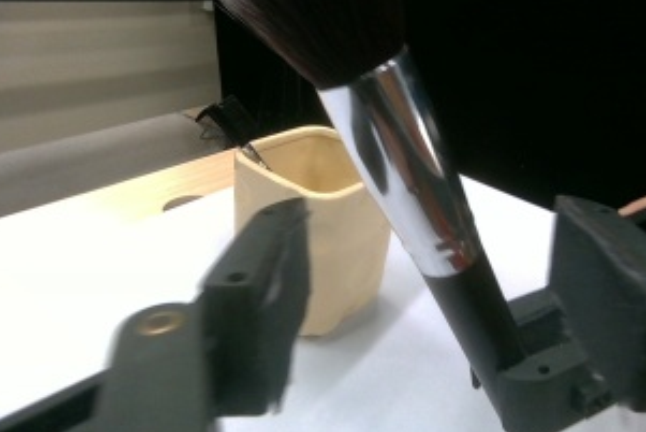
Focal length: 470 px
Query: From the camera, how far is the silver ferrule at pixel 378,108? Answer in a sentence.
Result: That's 88 millimetres.
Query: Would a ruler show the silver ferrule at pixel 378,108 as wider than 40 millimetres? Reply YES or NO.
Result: NO
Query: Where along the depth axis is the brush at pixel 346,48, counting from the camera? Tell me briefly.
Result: 81 millimetres from the camera.
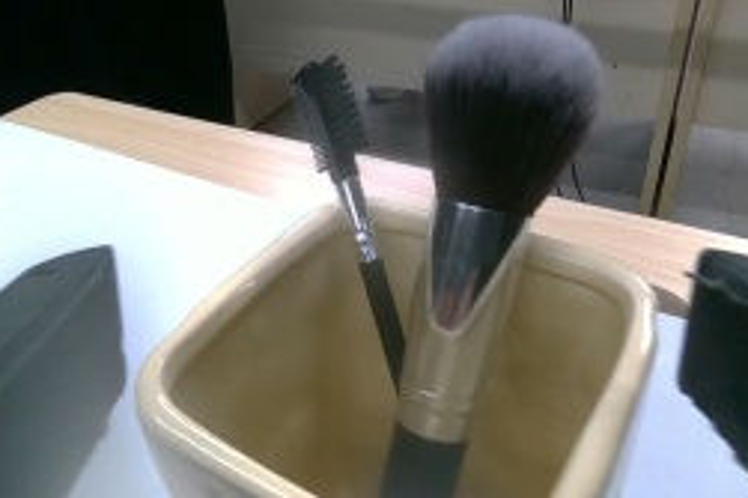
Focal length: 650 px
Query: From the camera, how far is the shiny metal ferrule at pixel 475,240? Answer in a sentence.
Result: That's 129 millimetres.
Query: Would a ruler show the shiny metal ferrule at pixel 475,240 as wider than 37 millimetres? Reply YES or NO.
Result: NO
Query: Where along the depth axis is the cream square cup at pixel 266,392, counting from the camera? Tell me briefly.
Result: 155 millimetres from the camera.
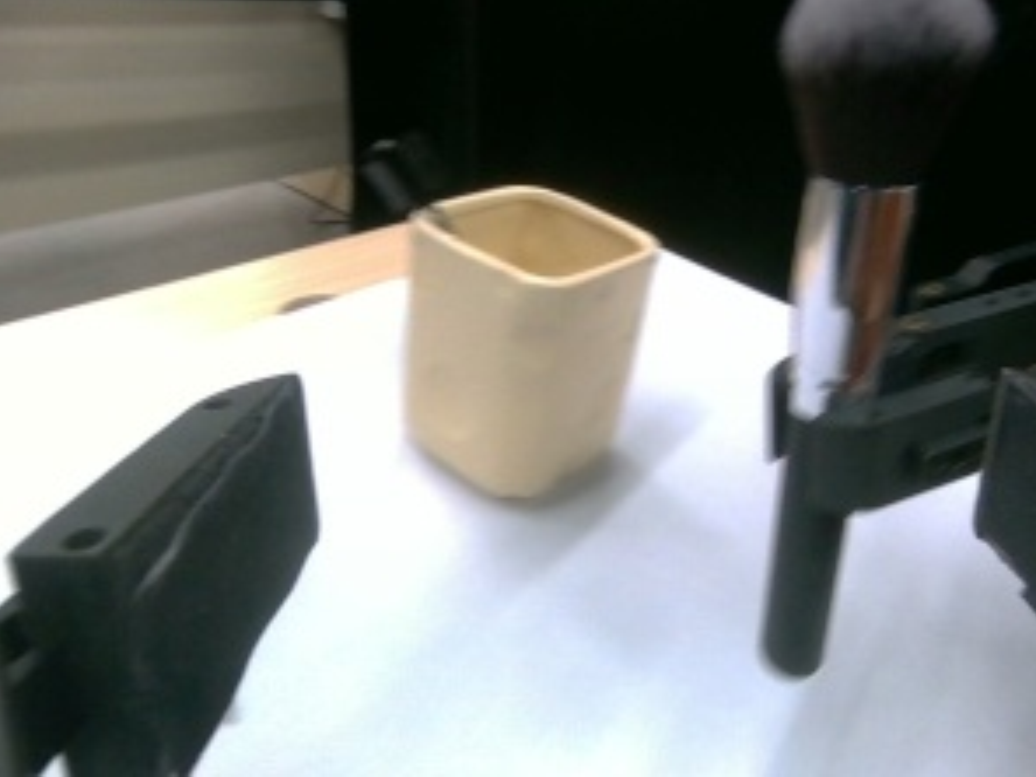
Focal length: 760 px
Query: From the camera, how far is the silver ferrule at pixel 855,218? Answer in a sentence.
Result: That's 146 millimetres.
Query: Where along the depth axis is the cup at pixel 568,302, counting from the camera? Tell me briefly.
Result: 274 millimetres from the camera.
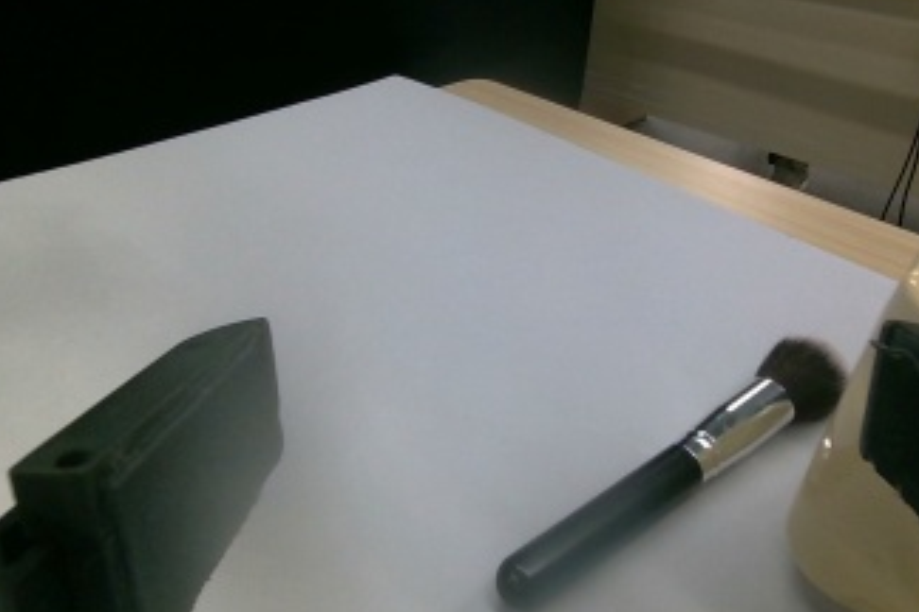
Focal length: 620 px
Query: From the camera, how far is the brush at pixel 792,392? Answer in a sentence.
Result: That's 235 millimetres.
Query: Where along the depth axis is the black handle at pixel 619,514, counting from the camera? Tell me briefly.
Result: 198 millimetres from the camera.
